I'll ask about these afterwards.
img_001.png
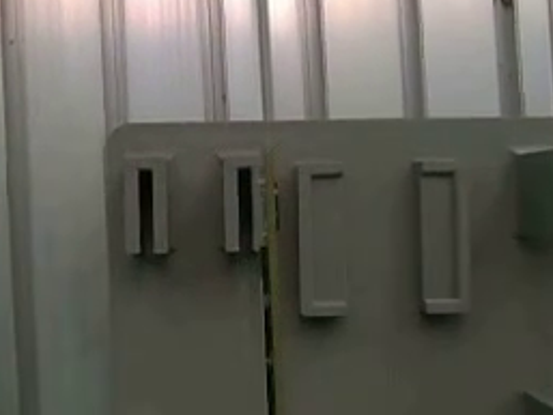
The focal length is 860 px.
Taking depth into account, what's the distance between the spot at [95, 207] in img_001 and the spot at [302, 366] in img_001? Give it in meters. 0.102
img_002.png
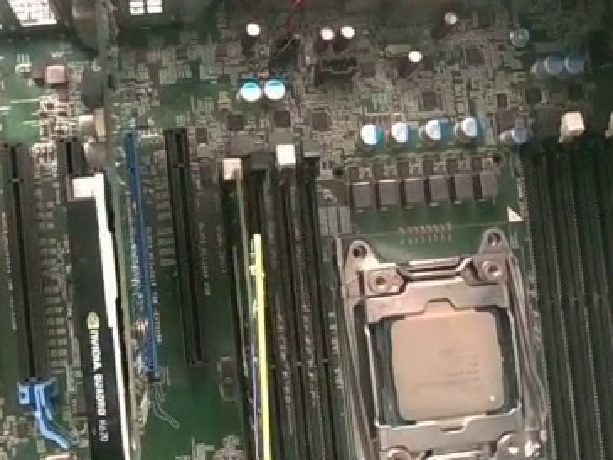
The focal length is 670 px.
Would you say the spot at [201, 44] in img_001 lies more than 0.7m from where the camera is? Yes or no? No
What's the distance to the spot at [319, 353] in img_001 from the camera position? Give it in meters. 0.336
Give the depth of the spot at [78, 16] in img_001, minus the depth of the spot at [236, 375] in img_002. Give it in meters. 0.079
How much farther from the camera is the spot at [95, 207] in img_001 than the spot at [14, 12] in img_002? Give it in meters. 0.101
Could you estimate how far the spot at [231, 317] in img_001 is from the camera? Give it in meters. 0.333
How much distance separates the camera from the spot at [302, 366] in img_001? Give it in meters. 0.336
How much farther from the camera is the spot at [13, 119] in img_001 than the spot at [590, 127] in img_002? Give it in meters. 0.058
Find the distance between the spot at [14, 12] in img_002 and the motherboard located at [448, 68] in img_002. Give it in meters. 0.171
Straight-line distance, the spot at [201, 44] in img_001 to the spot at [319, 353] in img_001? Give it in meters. 0.131
